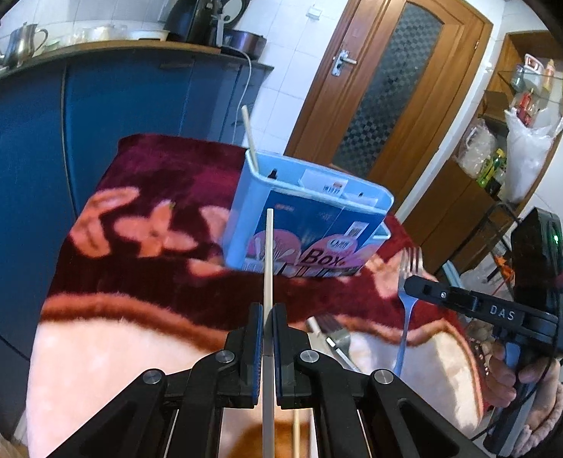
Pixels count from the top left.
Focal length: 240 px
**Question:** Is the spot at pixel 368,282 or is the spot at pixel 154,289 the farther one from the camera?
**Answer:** the spot at pixel 368,282

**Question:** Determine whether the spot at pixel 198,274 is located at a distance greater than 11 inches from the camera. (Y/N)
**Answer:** N

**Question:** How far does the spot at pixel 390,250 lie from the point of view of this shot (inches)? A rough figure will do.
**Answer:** 16 inches

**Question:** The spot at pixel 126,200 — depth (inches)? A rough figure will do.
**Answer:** 10 inches

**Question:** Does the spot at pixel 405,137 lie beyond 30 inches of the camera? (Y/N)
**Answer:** Y

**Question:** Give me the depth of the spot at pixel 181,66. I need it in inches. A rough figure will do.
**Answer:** 22 inches

